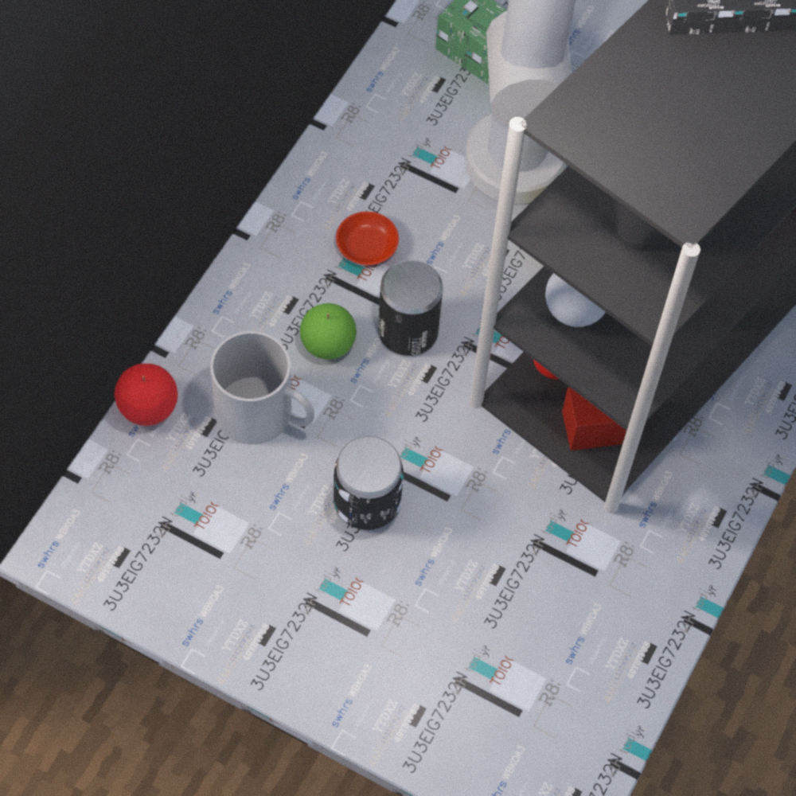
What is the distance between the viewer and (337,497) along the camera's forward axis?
2.278m

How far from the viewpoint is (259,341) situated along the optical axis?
91.19 inches

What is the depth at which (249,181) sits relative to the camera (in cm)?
340.5

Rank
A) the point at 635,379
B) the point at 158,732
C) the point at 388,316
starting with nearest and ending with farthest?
1. the point at 635,379
2. the point at 388,316
3. the point at 158,732

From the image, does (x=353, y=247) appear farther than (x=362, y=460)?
Yes

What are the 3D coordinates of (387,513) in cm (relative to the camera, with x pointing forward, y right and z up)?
(228.1, -1.2, -13.3)

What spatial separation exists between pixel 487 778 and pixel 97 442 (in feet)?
1.988

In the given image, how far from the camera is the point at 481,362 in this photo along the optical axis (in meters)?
2.290

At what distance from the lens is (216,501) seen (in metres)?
2.321

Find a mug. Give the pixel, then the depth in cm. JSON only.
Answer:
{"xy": [254, 377], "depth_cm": 239.4}

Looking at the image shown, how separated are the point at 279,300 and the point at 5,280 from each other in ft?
1.440

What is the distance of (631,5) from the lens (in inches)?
105.66

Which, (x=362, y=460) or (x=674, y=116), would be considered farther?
(x=362, y=460)

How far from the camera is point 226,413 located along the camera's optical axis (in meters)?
2.307

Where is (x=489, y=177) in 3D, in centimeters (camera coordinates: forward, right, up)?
(250.4, 11.6, 27.8)

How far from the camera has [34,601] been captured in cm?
312.5

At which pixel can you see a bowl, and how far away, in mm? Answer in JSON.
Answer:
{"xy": [367, 238], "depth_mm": 2492}

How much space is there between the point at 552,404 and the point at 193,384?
431mm

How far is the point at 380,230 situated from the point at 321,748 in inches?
26.39
